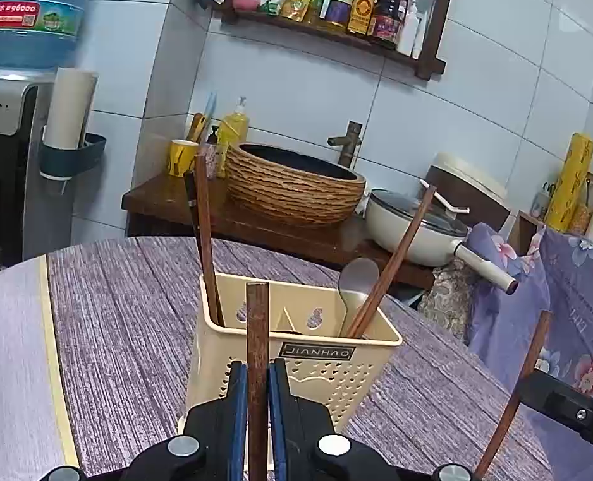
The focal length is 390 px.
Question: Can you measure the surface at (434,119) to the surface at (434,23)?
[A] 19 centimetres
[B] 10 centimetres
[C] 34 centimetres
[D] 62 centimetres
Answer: C

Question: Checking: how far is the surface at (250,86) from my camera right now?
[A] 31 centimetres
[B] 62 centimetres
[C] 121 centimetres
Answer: C

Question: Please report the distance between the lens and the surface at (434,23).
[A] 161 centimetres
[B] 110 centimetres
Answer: B

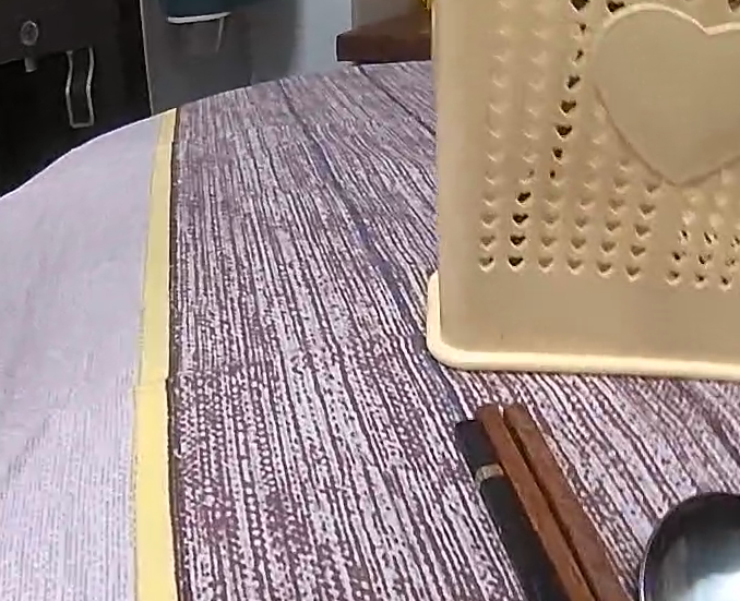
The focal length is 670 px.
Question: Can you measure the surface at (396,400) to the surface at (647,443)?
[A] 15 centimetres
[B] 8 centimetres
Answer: B

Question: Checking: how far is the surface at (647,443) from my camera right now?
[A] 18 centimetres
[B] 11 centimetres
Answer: A

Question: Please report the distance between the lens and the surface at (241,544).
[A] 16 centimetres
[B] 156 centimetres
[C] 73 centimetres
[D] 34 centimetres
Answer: A

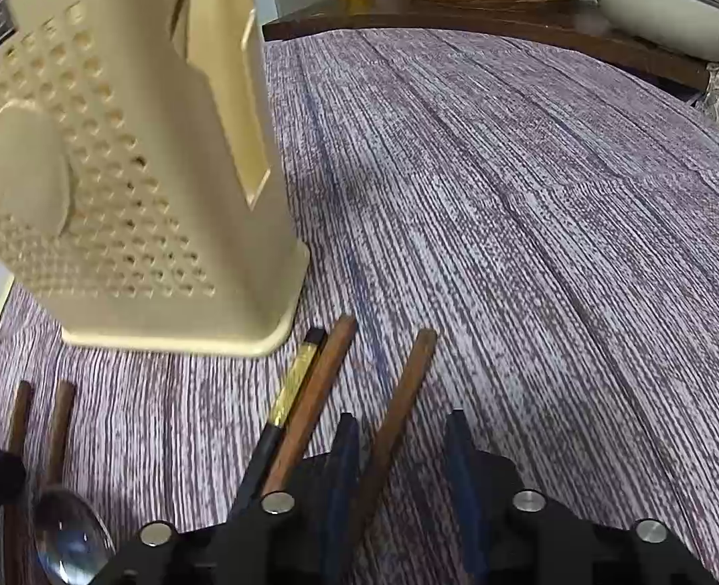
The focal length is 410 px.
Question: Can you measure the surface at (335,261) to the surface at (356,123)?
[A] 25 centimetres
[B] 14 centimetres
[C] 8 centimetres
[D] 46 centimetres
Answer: B

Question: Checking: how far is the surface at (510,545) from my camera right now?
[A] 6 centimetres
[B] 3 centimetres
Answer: A

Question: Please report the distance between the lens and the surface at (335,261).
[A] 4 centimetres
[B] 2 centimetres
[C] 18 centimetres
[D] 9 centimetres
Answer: C

